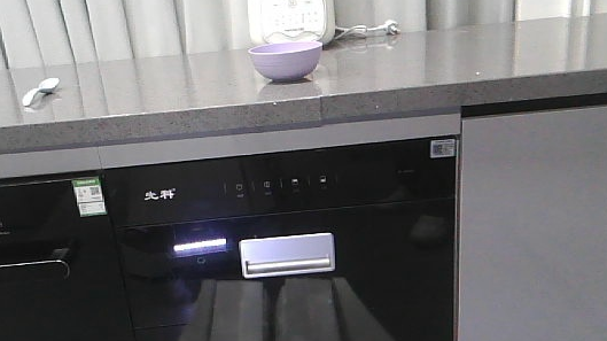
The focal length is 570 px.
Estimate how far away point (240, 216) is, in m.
0.984
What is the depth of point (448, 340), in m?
1.079
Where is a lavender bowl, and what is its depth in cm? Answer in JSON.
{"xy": [286, 60], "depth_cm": 98.5}
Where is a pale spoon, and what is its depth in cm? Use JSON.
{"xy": [38, 90], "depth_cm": 108.9}
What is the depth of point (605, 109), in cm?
92.4
